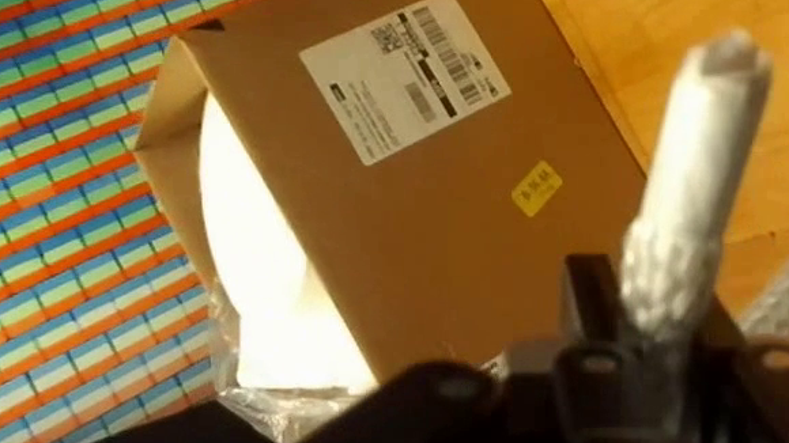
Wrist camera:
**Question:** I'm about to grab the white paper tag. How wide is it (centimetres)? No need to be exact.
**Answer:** 10

